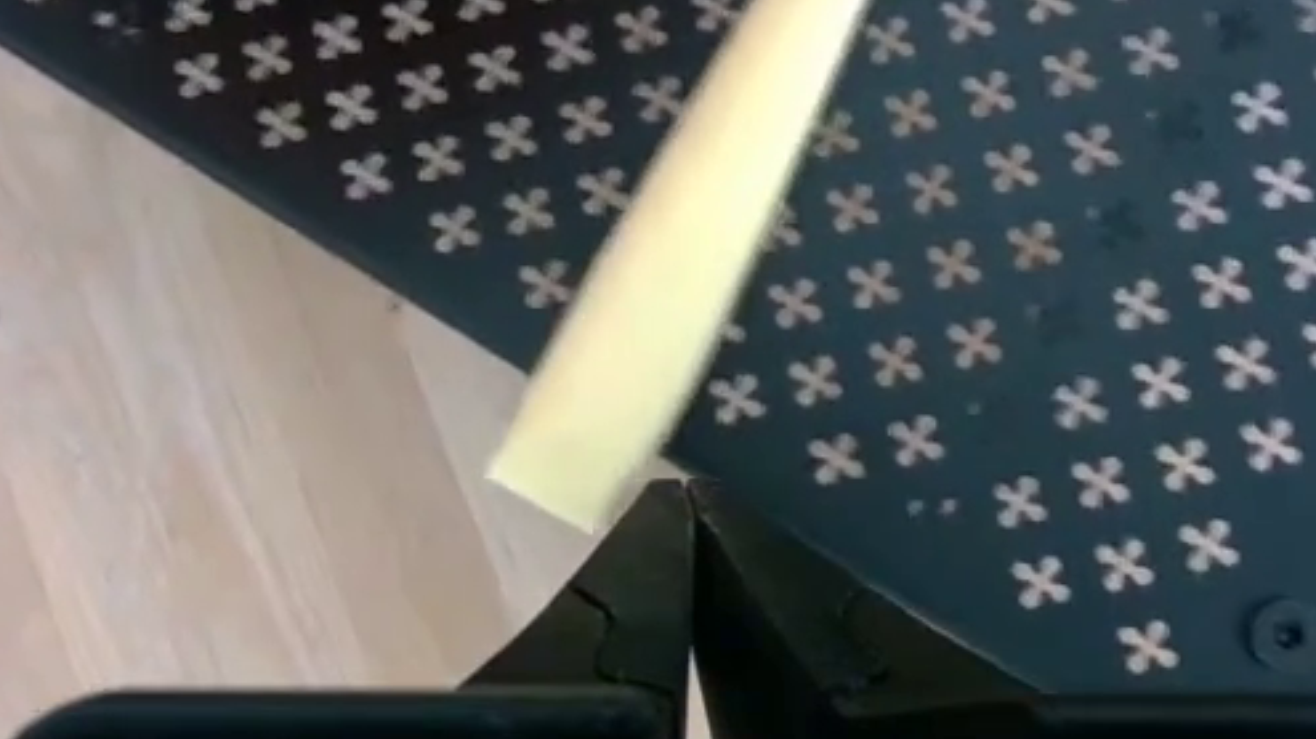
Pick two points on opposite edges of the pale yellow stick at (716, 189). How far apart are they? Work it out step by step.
True span: about 1.8 cm
Edge pixels: (658, 157), (772, 220)
Apparent span = sqrt((772 - 658)^2 + (220 - 157)^2) = 130 px
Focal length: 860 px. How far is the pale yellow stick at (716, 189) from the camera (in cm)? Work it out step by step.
Distance from the camera = focal length * true span / apparent span = 860 * 1.8 / 130 = 11.9 cm
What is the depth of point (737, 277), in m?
0.117
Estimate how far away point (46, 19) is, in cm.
13.4
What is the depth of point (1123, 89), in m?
0.117
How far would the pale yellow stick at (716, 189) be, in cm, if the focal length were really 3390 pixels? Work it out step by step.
Distance from the camera = focal length * true span / apparent span = 3390 * 1.8 / 130 = 46.9 cm
